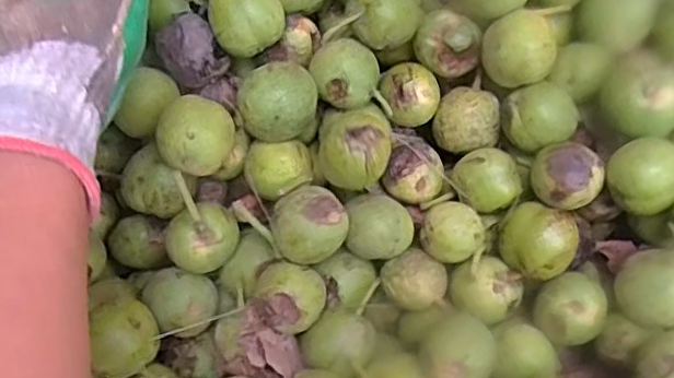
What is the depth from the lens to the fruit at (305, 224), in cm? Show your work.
Edges: (310, 185), (310, 264)
Real size across the line of sight ≈ 5.0 cm
Size in the image = 264 - 185 = 79 px
Focal length ≈ 680 px
Distance = focal length * real size / size in the image = 680 * 5.0 / 79 = 43.0 cm
